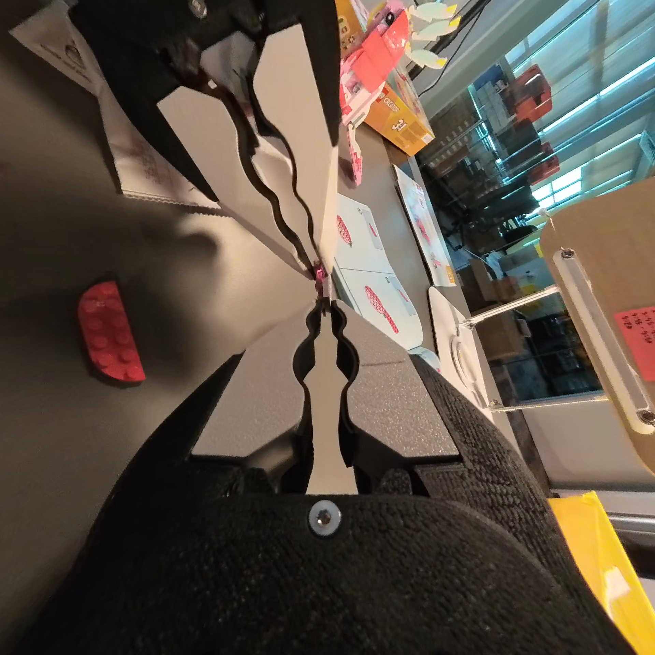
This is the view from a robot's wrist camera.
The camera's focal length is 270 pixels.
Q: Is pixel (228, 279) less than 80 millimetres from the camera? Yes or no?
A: no
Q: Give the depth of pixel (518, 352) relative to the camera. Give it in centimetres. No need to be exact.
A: Roughly 250 centimetres.
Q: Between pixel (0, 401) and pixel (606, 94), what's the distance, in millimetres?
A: Looks like 6484 millimetres.
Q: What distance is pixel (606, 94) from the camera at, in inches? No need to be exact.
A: Depth: 153 inches.
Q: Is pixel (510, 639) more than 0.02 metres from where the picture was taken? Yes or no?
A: yes
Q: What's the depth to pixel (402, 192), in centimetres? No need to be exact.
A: It's 48 centimetres away.
